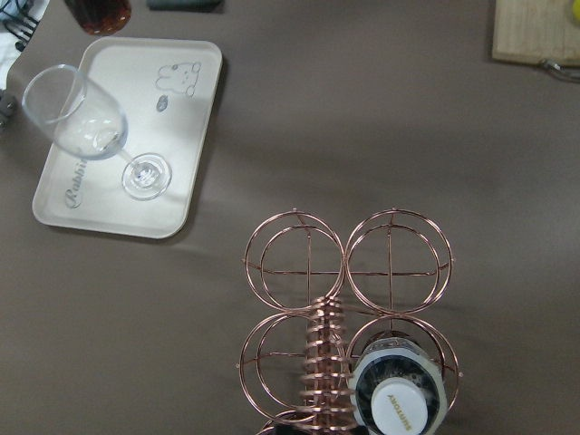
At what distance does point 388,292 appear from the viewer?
492 millimetres

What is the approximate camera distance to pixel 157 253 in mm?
541

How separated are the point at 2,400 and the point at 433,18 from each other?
0.76 meters

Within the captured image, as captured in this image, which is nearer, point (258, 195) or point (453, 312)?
point (453, 312)

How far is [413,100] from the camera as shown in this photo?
0.57 m

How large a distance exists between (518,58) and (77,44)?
0.66m

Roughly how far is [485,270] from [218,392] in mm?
336

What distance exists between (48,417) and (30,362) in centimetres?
7.1

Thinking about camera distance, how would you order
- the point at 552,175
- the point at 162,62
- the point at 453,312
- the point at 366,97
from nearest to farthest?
the point at 453,312, the point at 552,175, the point at 366,97, the point at 162,62

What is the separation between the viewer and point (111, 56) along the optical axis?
653 millimetres

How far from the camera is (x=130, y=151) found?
595mm

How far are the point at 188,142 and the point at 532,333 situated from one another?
48.5 centimetres

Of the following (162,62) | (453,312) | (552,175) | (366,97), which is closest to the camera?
(453,312)

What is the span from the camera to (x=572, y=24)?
0.56m

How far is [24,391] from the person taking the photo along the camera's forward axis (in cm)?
50.4

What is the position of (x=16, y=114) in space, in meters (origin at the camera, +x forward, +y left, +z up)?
(0.636, 0.415, 0.160)

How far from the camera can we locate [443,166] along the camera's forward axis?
53.3cm

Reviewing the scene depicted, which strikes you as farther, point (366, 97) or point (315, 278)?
point (366, 97)

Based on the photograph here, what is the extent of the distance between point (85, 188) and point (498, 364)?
561 millimetres

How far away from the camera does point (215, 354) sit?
1.618 ft

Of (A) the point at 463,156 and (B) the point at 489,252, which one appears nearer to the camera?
(B) the point at 489,252

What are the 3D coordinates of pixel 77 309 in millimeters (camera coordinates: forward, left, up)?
(529, 268, -113)

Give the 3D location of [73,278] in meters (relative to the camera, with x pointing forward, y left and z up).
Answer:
(0.543, 0.279, -0.076)
